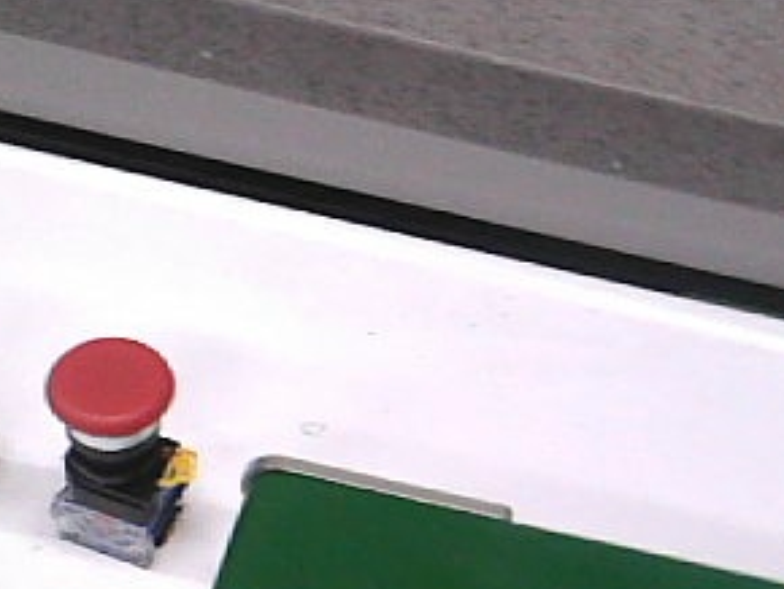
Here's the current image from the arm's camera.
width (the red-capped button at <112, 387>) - 3.7cm
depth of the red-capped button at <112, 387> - 39.8cm
